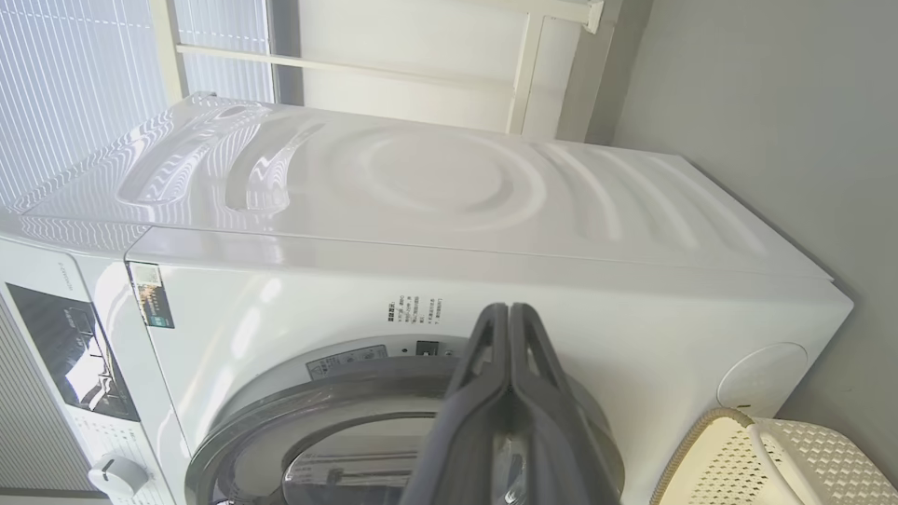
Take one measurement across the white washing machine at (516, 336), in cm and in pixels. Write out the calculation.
Real size ~ 80.8 cm
Edge pixels: (26, 336), (831, 336)
Apparent size = 831 - 26 = 805 px
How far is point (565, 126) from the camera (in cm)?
129.2
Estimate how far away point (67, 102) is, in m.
1.194
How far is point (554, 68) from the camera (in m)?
1.257
